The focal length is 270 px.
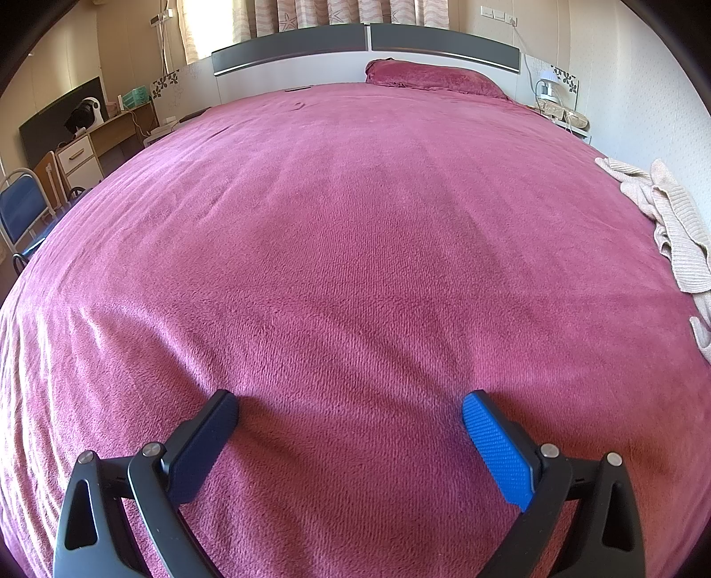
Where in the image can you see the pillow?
(436,75)

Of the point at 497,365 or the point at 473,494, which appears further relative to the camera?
the point at 497,365

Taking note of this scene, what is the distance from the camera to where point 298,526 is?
0.232 feet

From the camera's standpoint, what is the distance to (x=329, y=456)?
0.088m

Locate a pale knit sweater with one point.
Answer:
[667,218]

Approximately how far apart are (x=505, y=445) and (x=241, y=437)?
0.310 ft

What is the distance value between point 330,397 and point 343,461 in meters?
0.026

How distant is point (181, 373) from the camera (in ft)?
0.356

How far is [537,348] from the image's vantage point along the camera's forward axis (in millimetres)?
106

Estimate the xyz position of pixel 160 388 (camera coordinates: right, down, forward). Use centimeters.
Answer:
(-9.1, 3.7, 10.2)

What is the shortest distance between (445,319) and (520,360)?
0.040m

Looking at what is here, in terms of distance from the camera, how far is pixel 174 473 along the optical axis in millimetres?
52

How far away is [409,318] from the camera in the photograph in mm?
121

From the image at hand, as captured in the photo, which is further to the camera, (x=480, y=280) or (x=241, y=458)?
(x=480, y=280)

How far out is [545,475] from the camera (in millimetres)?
49

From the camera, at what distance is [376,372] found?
10.6cm

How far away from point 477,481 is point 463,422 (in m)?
0.025

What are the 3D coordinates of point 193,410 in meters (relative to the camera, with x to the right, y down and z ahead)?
(-0.069, 0.044, 0.099)

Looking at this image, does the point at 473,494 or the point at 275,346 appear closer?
the point at 473,494
